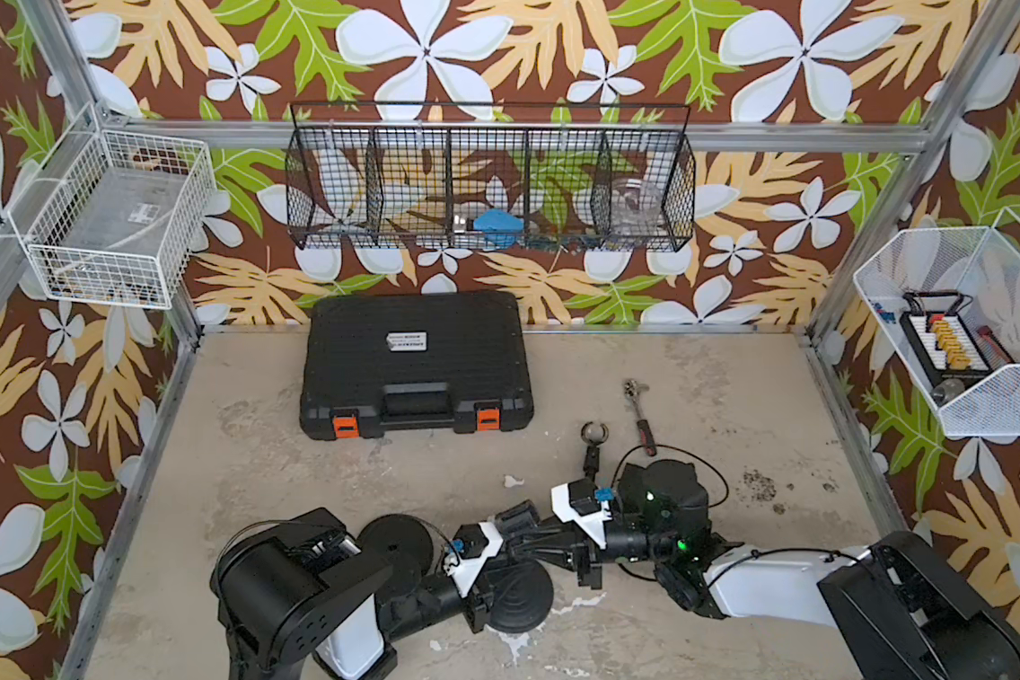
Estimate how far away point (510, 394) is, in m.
1.037
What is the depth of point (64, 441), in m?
0.888
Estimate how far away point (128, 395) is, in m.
1.066
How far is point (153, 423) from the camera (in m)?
1.150
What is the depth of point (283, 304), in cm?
123.4
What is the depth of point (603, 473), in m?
1.007
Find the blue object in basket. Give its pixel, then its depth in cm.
(501, 228), 96.5 cm
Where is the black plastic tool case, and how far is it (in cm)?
(373, 362), 108.7 cm
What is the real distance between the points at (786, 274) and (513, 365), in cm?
53.6
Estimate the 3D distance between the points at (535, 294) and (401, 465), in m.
0.409
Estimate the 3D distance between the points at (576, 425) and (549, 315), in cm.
26.5
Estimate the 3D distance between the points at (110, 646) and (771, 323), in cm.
122.8
